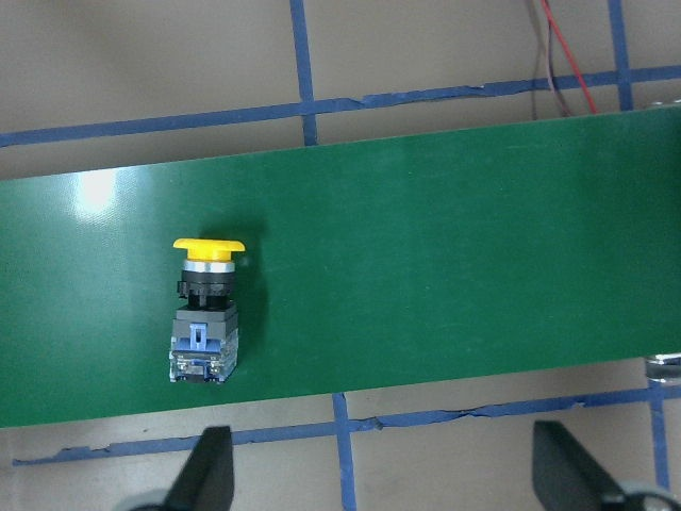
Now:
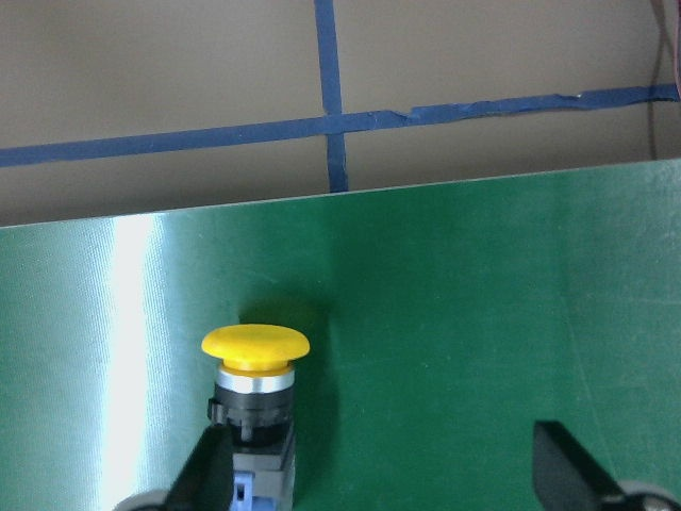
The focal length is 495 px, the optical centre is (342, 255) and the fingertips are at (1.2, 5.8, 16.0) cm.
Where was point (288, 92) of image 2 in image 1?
[274, 84]
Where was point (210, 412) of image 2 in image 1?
[178, 288]
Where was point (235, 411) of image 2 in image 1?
[195, 284]
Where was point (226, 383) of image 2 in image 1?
[189, 267]
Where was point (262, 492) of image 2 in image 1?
[213, 336]
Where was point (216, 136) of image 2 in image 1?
[221, 117]
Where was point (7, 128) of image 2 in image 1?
[64, 112]
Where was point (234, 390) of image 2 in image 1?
[194, 270]
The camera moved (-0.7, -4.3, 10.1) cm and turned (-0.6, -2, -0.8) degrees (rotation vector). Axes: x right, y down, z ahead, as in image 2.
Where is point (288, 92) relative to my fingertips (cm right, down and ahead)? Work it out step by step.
In image 1: (274, 84)
Lens distortion: small, but there's too little parallax to triangulate reliably
Estimated depth ≈ 26.7 cm
Right of the camera = (x - centre x) × depth / focal length = (288 - 342) × 26.7 / 495 = -2.9 cm
Down from the camera = (y - centre y) × depth / focal length = (92 - 255) × 26.7 / 495 = -8.8 cm
Offset = (right, down, depth) - fingertips = (-2.9, -8.8, 26.7) - (1.2, 5.8, 16.0) = (-4.1, -14.6, 10.7) cm
Between the fingers? no
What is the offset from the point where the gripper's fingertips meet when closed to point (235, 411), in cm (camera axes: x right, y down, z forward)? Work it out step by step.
In image 1: (195, 284)
Lens distortion: small
With the camera's turn undone = (195, 284) rotated by (0.6, 2, 0.8) degrees = (213, 277)
Shift in y = 277 - 411 = -134 px
Pixels from centre = 277 - 255 = 22 px
Depth = (focal length × move down - pixels from centre × move ahead) / shift = (495 × (-4.3) - 22 × 10.1) / (-134) = (-2128.5 - 222.2) / (-134) = -2350.7 / (-134) = 17.5 cm
Right of the camera = (x - centre x) × depth / focal length = (235 - 342) × 17.5 / 495 = -3.8 cm
Down from the camera = (y - centre y) × depth / focal length = (411 - 255) × 17.5 / 495 = 5.5 cm
Offset = (right, down, depth) - fingertips = (-3.8, 5.5, 17.5) - (1.2, 5.8, 16.0) = (-5.0, -0.3, 1.5) cm
Between the fingers? maybe
